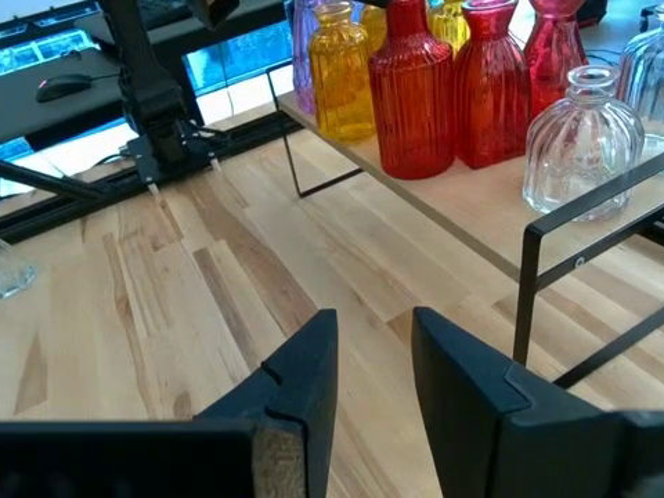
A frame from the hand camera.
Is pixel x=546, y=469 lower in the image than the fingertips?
Yes.
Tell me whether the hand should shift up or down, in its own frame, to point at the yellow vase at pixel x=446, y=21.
Shift up.
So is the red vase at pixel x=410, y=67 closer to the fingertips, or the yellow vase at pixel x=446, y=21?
It's the red vase that's closer.
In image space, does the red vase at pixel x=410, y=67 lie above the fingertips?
Yes.
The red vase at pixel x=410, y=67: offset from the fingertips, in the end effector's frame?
Move 4.1 cm to the right, 6.5 cm up and 22.7 cm forward.
